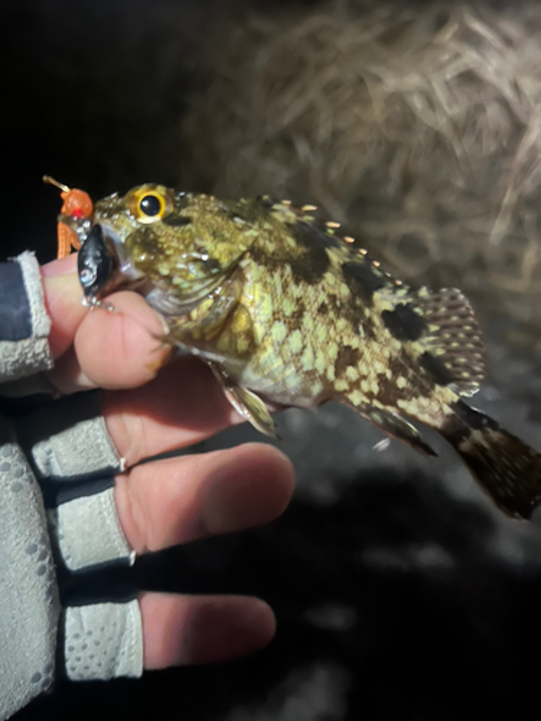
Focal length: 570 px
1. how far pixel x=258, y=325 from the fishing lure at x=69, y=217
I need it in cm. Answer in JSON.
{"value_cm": 4.6}
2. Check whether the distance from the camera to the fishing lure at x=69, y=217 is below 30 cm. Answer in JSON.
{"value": true}
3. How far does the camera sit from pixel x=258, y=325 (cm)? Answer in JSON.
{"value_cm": 13.1}
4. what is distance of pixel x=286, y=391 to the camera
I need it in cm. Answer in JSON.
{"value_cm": 14.1}
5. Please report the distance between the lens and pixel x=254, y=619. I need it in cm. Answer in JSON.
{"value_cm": 15.5}
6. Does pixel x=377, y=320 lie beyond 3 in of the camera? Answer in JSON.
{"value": true}
